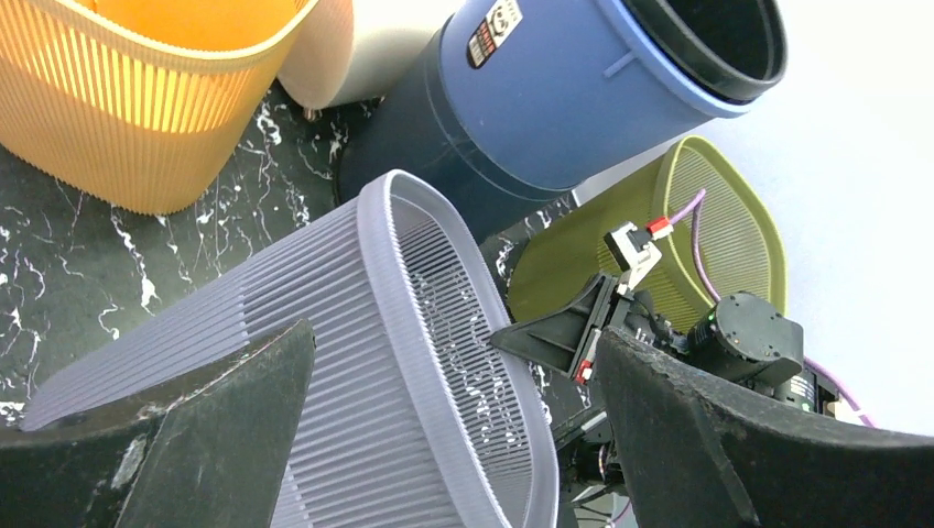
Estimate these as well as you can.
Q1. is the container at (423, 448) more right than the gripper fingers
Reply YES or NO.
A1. NO

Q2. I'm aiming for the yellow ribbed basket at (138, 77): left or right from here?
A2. Left for the yellow ribbed basket at (138, 77).

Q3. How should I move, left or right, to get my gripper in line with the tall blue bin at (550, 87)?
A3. I'm going with right.

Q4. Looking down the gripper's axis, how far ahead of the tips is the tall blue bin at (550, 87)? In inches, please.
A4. It's 9.9 inches.

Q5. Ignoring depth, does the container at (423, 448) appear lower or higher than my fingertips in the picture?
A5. In the picture, the container at (423, 448) appears lower than the fingertips.

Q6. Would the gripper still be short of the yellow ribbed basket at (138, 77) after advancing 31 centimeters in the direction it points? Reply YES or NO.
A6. NO

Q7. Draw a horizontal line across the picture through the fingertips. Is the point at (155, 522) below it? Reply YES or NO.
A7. YES.

